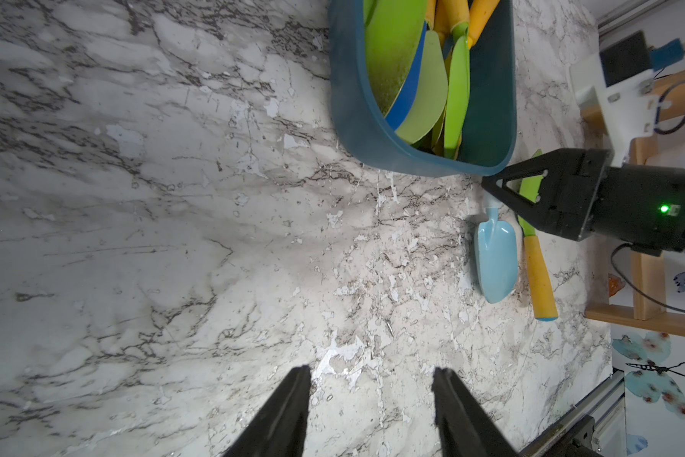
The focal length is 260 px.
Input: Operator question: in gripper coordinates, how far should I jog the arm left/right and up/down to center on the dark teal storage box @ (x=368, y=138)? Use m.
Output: Left by 0.001 metres; up by 0.065 metres
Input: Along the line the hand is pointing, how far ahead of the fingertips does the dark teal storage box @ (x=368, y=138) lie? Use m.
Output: Roughly 0.113 metres
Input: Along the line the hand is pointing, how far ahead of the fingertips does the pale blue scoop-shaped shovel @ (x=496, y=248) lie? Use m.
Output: Roughly 0.199 metres
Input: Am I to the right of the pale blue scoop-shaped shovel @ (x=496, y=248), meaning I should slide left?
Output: No
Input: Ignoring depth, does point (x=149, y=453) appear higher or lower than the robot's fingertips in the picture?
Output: Lower
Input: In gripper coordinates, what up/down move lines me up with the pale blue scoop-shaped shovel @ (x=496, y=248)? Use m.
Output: Down by 0.061 metres
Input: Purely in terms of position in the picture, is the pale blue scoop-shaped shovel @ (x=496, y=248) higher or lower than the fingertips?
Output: Higher
